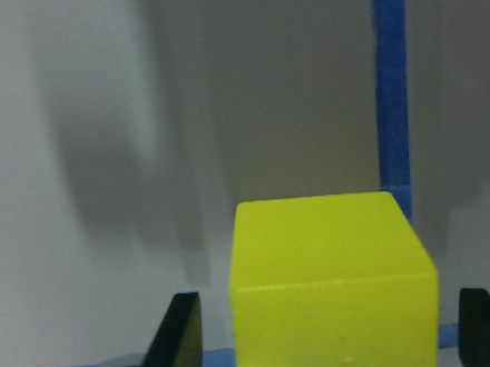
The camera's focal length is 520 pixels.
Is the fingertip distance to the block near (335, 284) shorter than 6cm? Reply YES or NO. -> YES.
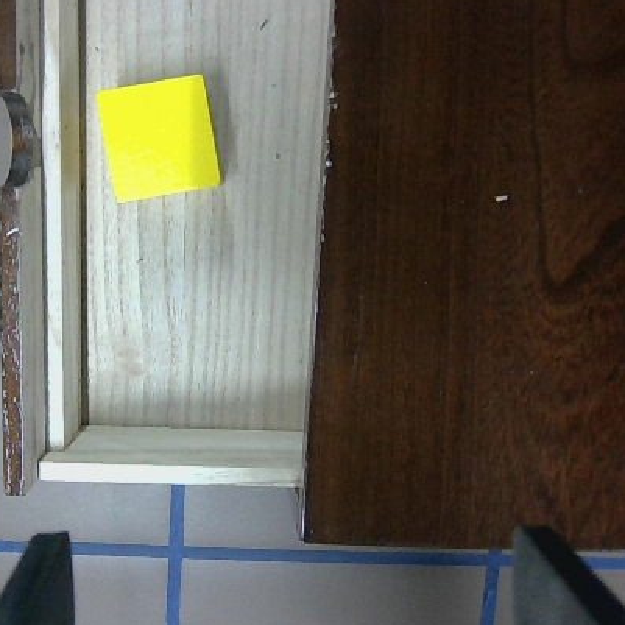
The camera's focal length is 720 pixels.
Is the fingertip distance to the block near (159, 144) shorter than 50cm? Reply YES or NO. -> YES.
